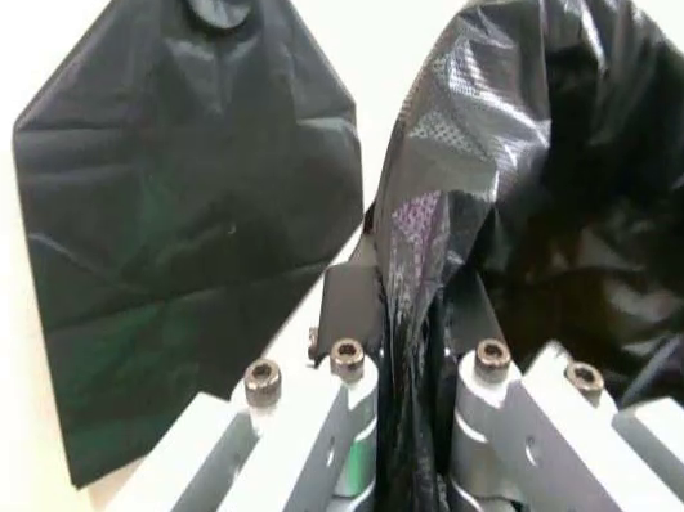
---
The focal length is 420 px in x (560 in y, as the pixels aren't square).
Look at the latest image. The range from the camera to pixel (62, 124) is 33.0 cm.
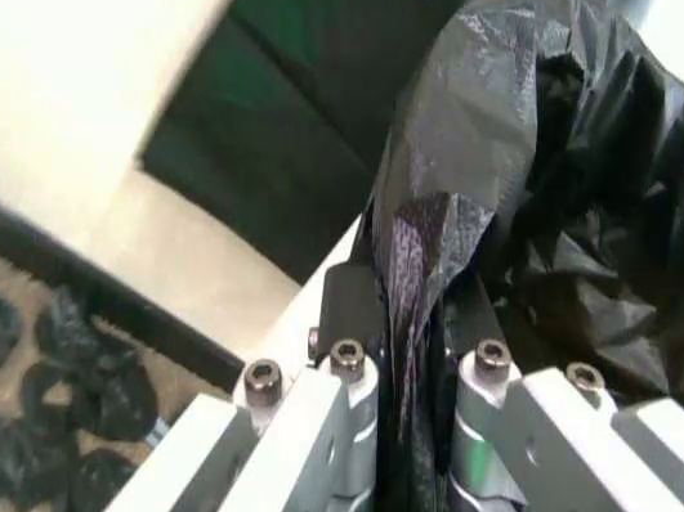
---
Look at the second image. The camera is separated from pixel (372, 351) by 9.1 cm.
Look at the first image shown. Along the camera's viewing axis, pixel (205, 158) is 38.0 cm out.
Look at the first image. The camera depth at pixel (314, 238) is 45.2 cm.
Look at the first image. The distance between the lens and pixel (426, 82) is 11.8 cm.
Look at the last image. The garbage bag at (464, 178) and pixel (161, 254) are 37.8 cm apart.
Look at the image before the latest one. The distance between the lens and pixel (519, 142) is 10.8 cm.
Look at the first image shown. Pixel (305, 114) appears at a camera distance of 42.0 cm.
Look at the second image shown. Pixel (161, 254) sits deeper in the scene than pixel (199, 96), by 11.7 cm.
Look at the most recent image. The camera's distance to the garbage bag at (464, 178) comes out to 10.1 cm.
